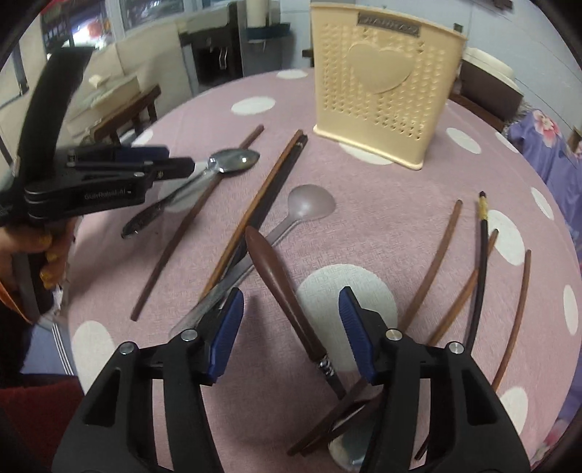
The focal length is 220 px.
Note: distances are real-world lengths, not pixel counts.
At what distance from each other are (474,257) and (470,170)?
5.58 inches

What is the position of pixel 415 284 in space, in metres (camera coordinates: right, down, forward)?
(0.088, 0.035, 0.137)

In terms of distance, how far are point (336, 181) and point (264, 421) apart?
0.192m

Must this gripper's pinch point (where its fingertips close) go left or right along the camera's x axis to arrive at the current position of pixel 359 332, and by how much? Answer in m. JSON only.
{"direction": "right", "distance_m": 0.027}

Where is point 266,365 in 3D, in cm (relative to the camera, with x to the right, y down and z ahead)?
(-1.4, 7.6, 11.4)

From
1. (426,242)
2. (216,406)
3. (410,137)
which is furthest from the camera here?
(410,137)

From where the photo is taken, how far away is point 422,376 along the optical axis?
61 mm

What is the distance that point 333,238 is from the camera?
0.531 ft

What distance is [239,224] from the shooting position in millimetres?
167

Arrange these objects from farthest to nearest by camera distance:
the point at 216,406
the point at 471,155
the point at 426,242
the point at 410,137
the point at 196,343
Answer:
the point at 471,155 → the point at 410,137 → the point at 426,242 → the point at 216,406 → the point at 196,343

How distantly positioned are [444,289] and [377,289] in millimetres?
56

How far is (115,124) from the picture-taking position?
1.178 ft

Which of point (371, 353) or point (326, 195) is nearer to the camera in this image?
point (371, 353)

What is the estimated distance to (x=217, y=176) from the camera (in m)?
0.206

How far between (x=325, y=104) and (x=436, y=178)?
14.3cm

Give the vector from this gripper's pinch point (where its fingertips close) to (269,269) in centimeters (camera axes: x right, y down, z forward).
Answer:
(-1.4, -1.6, 0.4)

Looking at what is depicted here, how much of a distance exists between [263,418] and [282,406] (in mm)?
14

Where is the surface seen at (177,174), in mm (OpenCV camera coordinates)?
(-90, -48, 157)

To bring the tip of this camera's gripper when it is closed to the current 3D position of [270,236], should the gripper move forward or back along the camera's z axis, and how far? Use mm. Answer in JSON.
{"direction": "forward", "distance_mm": 35}

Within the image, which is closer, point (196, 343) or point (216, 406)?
point (196, 343)

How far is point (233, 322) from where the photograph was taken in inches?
3.73

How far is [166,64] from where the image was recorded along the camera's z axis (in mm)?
677

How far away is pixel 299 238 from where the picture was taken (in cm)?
16.3

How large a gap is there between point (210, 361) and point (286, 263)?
0.309ft

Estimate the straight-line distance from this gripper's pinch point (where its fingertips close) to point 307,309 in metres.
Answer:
0.014

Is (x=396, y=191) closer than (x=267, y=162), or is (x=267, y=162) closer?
(x=396, y=191)

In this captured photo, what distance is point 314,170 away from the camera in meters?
0.205
